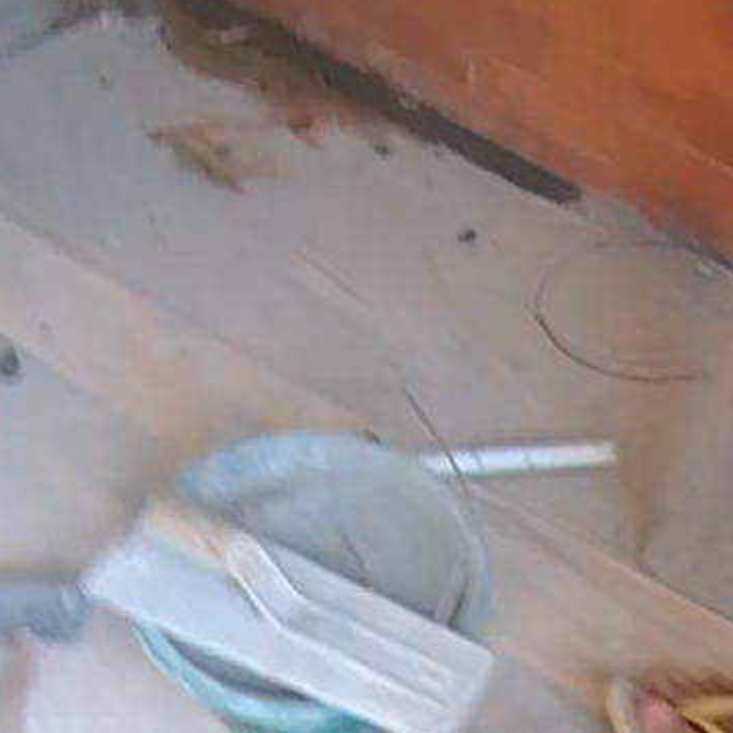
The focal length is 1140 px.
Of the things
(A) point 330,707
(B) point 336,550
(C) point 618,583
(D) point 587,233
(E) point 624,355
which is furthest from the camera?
(D) point 587,233

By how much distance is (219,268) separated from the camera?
1384 millimetres

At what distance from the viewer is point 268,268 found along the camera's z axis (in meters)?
1.389

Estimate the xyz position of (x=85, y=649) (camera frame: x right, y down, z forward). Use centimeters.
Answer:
(-25.3, 25.6, 99.7)

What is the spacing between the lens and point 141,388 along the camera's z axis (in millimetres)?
1234

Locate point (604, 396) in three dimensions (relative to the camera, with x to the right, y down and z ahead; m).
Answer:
(0.247, 0.034, 1.268)

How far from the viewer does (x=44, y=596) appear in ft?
3.179

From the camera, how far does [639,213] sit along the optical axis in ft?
4.706

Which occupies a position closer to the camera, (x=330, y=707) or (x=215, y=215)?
(x=330, y=707)

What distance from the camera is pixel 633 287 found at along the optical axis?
137.0 cm

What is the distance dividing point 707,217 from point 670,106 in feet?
0.439

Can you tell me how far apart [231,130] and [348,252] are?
0.306 metres

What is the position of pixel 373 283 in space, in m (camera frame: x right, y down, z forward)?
(0.005, -0.097, 1.388)

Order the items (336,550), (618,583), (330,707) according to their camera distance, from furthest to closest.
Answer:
(618,583) → (336,550) → (330,707)

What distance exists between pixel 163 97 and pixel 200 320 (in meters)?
0.479

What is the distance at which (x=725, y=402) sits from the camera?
4.056ft

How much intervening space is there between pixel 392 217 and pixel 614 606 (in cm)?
62.5

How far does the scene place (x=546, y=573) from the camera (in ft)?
3.411

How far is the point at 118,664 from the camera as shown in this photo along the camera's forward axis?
0.997 meters

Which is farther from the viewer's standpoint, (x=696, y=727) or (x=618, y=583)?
(x=618, y=583)

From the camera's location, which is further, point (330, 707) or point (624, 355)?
point (624, 355)

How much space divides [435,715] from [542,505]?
38.5cm

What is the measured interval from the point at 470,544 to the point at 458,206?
680 mm
